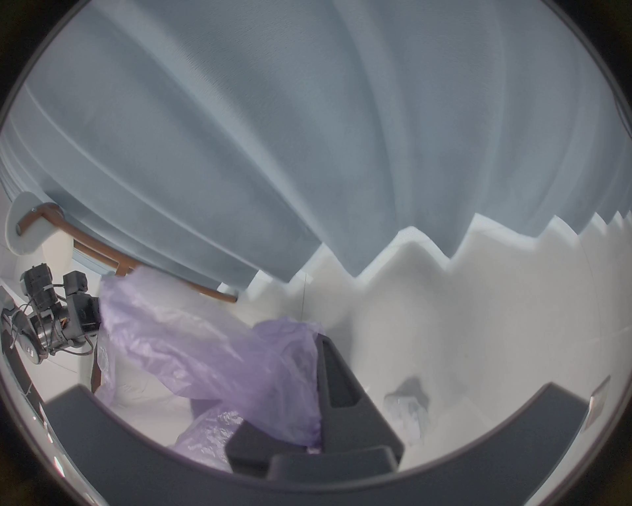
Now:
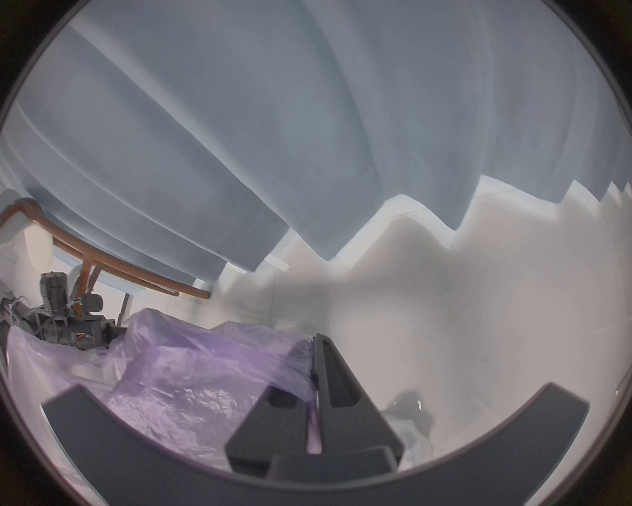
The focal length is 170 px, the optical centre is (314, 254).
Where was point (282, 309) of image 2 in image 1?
[311, 315]
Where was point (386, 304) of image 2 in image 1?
[397, 312]
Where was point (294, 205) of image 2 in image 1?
[341, 243]
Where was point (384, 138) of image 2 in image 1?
[406, 192]
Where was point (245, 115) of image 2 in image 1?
[323, 187]
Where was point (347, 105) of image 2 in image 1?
[384, 171]
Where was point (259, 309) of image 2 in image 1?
[289, 314]
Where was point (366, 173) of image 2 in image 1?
[389, 216]
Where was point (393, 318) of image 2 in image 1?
[401, 323]
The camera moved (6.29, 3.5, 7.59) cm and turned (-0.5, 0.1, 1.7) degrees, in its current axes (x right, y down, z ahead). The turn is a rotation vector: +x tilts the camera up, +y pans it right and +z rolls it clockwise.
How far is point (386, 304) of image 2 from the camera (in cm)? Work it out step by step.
Match in image 1: (397, 312)
Lens distortion: too large to triangulate
Estimated depth: about 24.7 cm
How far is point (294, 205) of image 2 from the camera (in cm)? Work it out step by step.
Match in image 1: (341, 243)
Lens distortion: small
With the camera's turn undone = (341, 243) rotated by (0.5, -0.1, -1.7) degrees = (340, 241)
Disparity in x = 340 - 294 = 46 px
Pixels from centre = 340 - 314 = 26 px
Depth = (focal length * move right - pixels from centre * move ahead) / disparity = (170 * 6.29 - 26 * 7.59) / 46 = (1069.3 - 197.34) / 46 = 871.96 / 46 = 19.0 cm
